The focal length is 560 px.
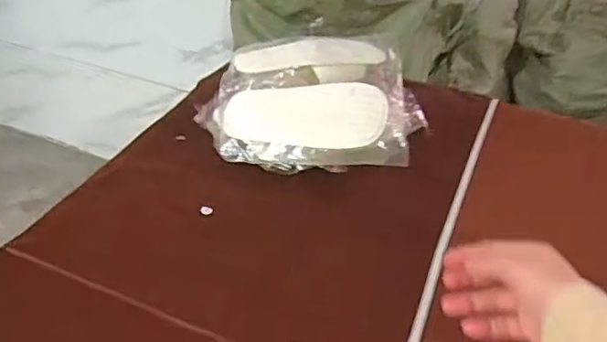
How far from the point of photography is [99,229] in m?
0.655

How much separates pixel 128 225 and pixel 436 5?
40.32 inches

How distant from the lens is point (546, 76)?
1873 mm

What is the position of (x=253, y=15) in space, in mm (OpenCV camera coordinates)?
(-125, -390, 1398)

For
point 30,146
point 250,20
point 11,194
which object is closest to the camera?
point 250,20

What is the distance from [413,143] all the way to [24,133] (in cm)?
179.2

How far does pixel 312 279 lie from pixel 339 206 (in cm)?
12.2

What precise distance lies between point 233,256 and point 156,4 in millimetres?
1292

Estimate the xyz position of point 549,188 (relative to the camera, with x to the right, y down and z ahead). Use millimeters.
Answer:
(351, 25, 795)

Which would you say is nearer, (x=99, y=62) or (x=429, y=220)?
(x=429, y=220)

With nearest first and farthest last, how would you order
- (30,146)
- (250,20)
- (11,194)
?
(250,20), (11,194), (30,146)

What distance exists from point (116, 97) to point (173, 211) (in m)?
1.360

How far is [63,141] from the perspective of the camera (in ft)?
6.888

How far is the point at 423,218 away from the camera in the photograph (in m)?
0.732

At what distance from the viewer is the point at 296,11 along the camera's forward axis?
146.0 centimetres

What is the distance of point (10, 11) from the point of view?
190.2 cm

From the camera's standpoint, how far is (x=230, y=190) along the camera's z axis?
0.746 m

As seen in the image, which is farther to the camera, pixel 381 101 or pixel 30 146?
pixel 30 146

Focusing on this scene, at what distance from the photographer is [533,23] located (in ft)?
6.618

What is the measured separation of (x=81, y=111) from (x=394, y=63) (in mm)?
1498

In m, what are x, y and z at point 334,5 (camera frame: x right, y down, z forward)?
(0.082, -0.443, 1.501)

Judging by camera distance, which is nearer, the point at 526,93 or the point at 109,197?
the point at 109,197

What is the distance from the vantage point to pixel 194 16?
5.527 ft
